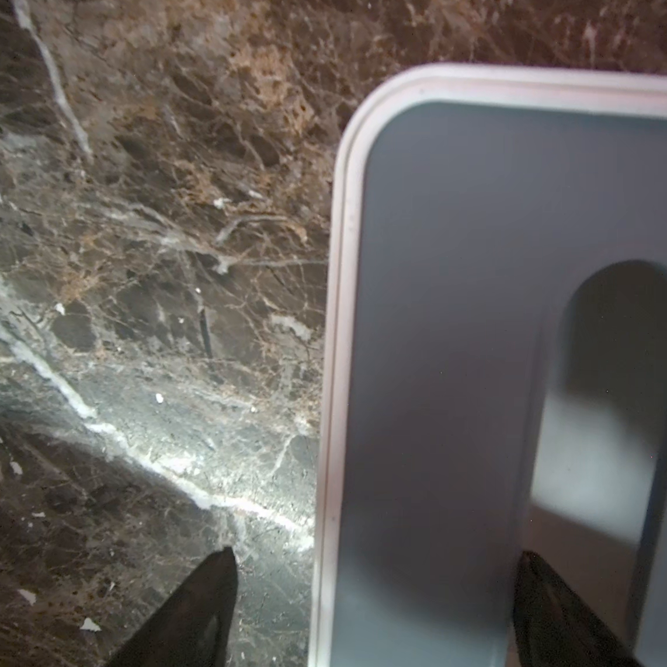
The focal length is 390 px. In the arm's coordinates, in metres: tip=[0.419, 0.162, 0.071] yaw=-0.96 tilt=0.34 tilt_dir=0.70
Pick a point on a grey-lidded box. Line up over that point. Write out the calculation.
Grey-lidded box: pixel (601, 199)
Spot straight below the gripper: (371, 570)
Error right in the picture ≈ 0.043 m
Error up in the picture ≈ 0.079 m
Picture right, in the arm's axes = (cos(yaw), sin(yaw)) = (cos(-0.96), sin(-0.96)) = (0.574, -0.819)
Picture up, in the arm's axes = (-sin(yaw), cos(yaw)) = (0.819, 0.574)
Move = error right × picture right + error up × picture up = 0.043 × (0.574, -0.819) + 0.079 × (0.819, 0.574) = (0.089, 0.010) m
Target = tip + move = (0.419, 0.162) + (0.089, 0.010) = (0.508, 0.172) m
Distance to move = √(0.089² + 0.010²) = 0.090 m
Lined up already (within 0.02 m)? 0.090 ≥ 0.02, so no
